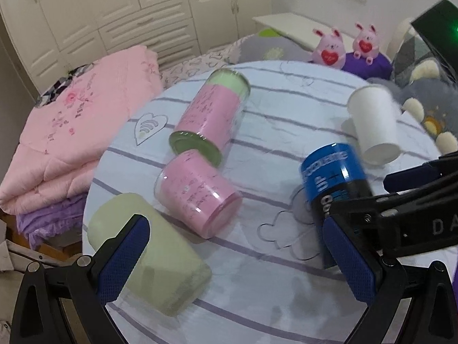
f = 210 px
Operator: Tell me how long the pink cup at 189,187 is, end to end. Round it.
Robot: 8 centimetres.
Operator: How wide is the pink cup at 189,187 from the gripper's point of view? Round it.
Robot: Looks like 6 centimetres.
Operator: ok so the white paper cup at 371,106 and the blue-and-black CoolTowel can at 333,173, which one is further away from the camera in this shot
Robot: The farther one is the white paper cup.
